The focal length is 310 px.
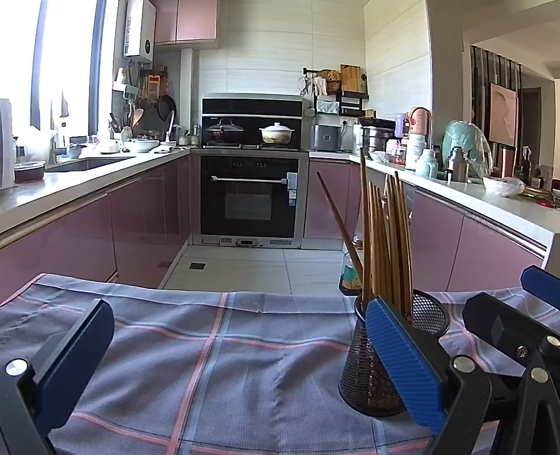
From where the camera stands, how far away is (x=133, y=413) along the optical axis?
21.4 centimetres

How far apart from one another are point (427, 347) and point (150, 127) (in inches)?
108.34

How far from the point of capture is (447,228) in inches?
42.28

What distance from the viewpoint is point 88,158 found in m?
1.472

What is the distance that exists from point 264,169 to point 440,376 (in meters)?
2.320

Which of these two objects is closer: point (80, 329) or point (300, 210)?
point (80, 329)

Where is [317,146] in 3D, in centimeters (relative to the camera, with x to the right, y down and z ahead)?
(30.1, -63.5, 240.4)

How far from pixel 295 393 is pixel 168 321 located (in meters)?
0.176

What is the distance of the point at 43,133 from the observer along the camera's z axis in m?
1.082

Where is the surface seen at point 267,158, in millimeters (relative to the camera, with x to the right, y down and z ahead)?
(-87, -518, 2313)

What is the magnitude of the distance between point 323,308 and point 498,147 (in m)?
3.690

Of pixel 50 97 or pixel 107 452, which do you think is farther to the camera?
pixel 50 97

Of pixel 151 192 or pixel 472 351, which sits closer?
pixel 472 351

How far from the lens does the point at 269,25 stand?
8.114ft

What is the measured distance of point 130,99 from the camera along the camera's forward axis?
6.815 feet

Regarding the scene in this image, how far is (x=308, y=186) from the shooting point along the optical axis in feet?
7.848

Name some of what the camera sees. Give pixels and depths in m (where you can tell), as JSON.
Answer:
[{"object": "holder", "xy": [377, 365]}, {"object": "oven", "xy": [253, 198], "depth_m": 2.406}]

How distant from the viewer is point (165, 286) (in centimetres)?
182.2
